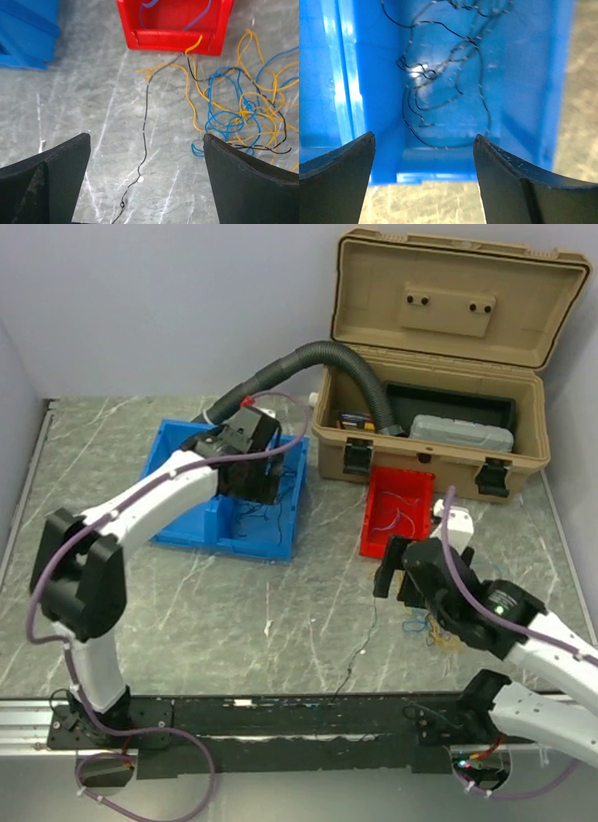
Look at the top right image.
How far does the blue bin at (305, 93) sit to either side of the jaws?
It's 164mm to the left.

